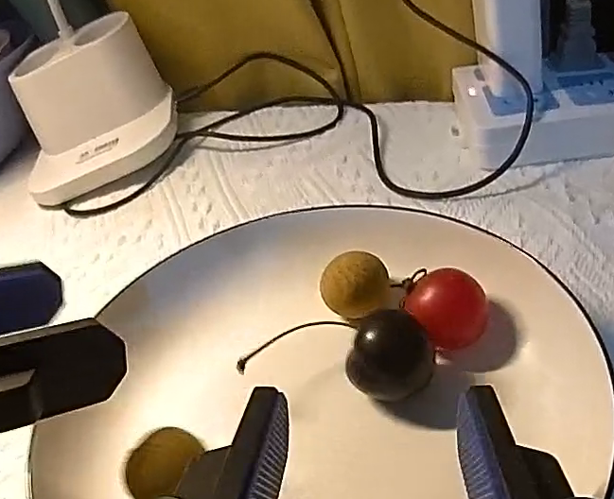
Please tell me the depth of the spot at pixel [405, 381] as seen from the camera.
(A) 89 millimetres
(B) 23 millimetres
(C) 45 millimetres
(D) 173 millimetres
D

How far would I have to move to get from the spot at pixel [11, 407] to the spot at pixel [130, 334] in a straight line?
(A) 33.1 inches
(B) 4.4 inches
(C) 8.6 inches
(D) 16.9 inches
B

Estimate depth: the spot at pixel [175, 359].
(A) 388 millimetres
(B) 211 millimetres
B

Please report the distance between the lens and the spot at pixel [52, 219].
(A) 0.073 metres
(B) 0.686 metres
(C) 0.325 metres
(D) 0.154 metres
C

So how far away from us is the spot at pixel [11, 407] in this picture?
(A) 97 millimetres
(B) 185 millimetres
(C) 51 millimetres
A

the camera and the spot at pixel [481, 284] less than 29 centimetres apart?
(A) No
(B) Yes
B

